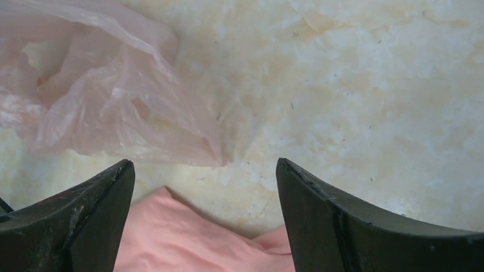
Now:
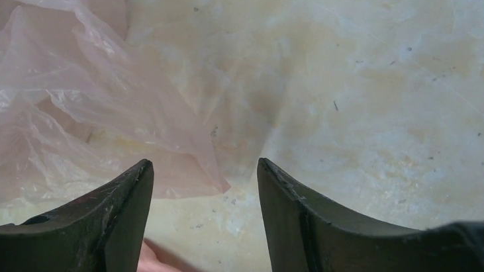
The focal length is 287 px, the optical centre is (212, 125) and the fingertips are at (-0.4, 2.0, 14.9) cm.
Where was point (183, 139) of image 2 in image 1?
[202, 128]
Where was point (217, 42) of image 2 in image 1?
[226, 63]
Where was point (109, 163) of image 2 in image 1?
[159, 136]
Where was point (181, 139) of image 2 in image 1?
[201, 128]
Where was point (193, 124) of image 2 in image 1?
[208, 119]
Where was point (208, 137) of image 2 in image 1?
[215, 125]
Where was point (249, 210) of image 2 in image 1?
[235, 169]
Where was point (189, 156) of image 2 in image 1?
[204, 139]
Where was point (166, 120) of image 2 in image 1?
[194, 116]
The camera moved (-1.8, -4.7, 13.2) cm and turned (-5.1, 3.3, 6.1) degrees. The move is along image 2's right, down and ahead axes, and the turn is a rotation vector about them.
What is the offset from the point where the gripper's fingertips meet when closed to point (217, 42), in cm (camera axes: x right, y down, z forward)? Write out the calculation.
In image 1: (226, 63)
Lens distortion: small
Without the rotation = (226, 63) rotated by (5.1, -3.3, -6.1) degrees = (201, 35)
Shift in x = 201 - 217 = -16 px
Pixels from centre = 201 - 212 = -11 px
Depth = (focal length · move right - pixels from centre · move ahead) / shift = (287 · (-1.8) - (-11) · 13.2) / (-16) = (-516.6 - (-145.2)) / (-16) = -371.4 / (-16) = 23.2 cm
Right of the camera = (x - centre x) · depth / focal length = (217 - 212) · 23.2 / 287 = 0.4 cm
Down from the camera = (y - centre y) · depth / focal length = (42 - 125) · 23.2 / 287 = -6.7 cm
From the fingertips = (right, down, depth) - fingertips = (0.4, -6.7, 23.2) - (-0.4, 2.0, 14.9) = (0.8, -8.7, 8.3) cm
Between the fingers? no
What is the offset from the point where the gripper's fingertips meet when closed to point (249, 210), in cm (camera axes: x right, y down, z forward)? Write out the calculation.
In image 1: (235, 169)
Lens distortion: small
Without the rotation = (235, 169) rotated by (5.1, -3.3, -6.1) degrees = (221, 141)
Shift in y = 141 - 210 = -69 px
Pixels from centre = 141 - 125 = 16 px
Depth = (focal length · move down - pixels from centre · move ahead) / shift = (287 · (-4.7) - 16 · 13.2) / (-69) = (-1348.9 - 211.2) / (-69) = -1560.1 / (-69) = 22.6 cm
Right of the camera = (x - centre x) · depth / focal length = (249 - 212) · 22.6 / 287 = 2.9 cm
Down from the camera = (y - centre y) · depth / focal length = (210 - 125) · 22.6 / 287 = 6.7 cm
From the fingertips = (right, down, depth) - fingertips = (2.9, 6.7, 22.6) - (-0.4, 2.0, 14.9) = (3.3, 4.7, 7.7) cm
Between the fingers? no
